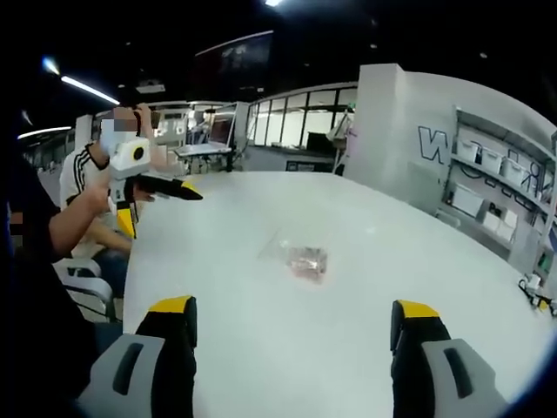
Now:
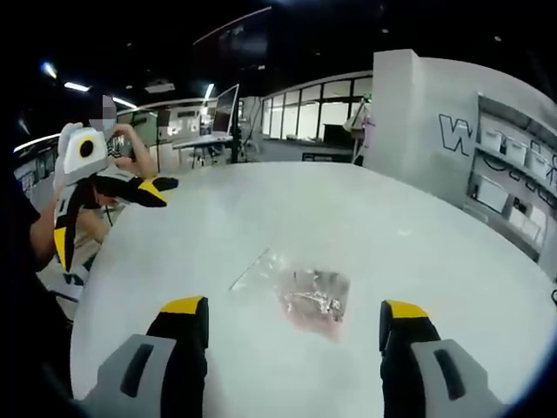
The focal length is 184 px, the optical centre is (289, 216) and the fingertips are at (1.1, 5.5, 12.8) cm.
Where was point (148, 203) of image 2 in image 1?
[189, 197]
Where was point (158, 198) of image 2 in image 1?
[197, 193]
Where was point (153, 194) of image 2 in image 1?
[193, 191]
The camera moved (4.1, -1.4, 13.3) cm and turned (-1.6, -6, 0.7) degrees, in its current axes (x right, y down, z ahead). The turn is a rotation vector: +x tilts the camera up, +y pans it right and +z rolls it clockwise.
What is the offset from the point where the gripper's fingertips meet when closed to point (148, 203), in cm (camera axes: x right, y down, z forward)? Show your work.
Match in image 1: (189, 197)
Lens distortion: too large to triangulate
Depth ~ 22.4 cm
Right of the camera ~ -22.1 cm
Down from the camera ~ -2.1 cm
From the fingertips = (right, down, depth) - fingertips = (-22.1, -2.1, 22.4) - (1.1, 5.5, 12.8) = (-23.2, -7.6, 9.6) cm
Between the fingers? no
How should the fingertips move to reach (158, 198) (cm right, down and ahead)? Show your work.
Match in image 1: (197, 193)
Lens distortion: too large to triangulate
Depth ~ 23.1 cm
Right of the camera ~ -20.3 cm
Down from the camera ~ -2.9 cm
From the fingertips = (right, down, depth) - fingertips = (-20.3, -2.9, 23.1) - (1.1, 5.5, 12.8) = (-21.4, -8.4, 10.3) cm
Between the fingers? no
